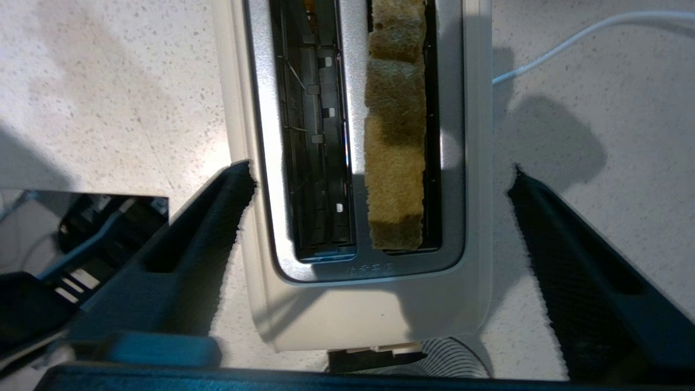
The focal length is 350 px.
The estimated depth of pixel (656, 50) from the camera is 13 inches.
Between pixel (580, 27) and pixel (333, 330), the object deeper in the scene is pixel (580, 27).
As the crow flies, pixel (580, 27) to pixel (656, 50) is 3 inches.
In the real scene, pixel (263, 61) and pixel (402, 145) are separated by 3 inches, point to point.
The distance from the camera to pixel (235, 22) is 6 inches.
